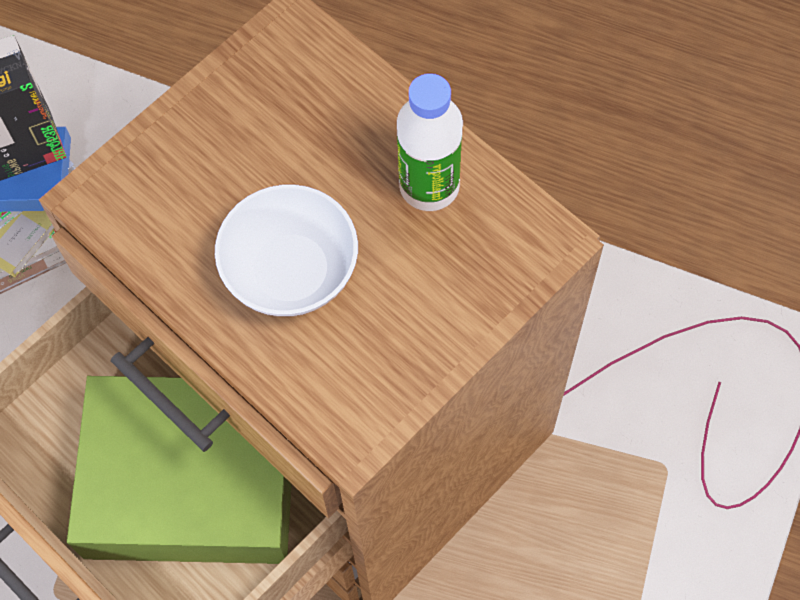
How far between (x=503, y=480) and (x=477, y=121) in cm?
113.1

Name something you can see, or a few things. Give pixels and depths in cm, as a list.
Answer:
- bowl [286, 250]: 113.0 cm
- bottle [429, 144]: 105.0 cm

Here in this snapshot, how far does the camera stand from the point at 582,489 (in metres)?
1.555

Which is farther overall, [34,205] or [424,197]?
[34,205]

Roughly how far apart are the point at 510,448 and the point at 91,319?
43.8 cm

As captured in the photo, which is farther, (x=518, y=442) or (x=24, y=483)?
(x=518, y=442)

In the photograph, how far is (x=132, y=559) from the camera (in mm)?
1222

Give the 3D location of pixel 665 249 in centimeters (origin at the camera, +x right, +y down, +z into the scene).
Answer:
(45.6, -8.7, 244.3)

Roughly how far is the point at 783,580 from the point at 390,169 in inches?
52.52

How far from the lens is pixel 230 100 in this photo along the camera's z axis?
118.9 centimetres

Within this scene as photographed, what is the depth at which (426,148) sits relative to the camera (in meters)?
1.053

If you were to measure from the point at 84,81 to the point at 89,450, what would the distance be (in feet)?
2.322

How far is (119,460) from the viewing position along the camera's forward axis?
1196 mm

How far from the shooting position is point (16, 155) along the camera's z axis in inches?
62.69

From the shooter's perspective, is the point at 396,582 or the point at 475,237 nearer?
the point at 475,237

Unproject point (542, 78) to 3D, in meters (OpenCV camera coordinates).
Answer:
(0.258, -0.402, 2.580)

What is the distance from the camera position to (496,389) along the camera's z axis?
1190 millimetres

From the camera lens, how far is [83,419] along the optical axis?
121.0 centimetres
